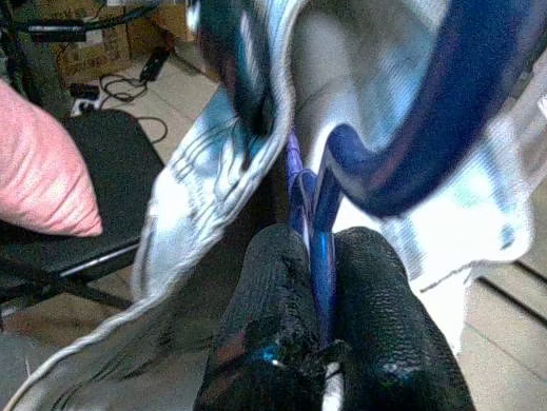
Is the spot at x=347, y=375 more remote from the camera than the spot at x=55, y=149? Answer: no
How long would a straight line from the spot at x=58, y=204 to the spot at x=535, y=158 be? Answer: around 86.8 cm
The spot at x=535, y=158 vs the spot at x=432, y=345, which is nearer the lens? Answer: the spot at x=432, y=345
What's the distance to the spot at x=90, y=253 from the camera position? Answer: around 68.5 cm
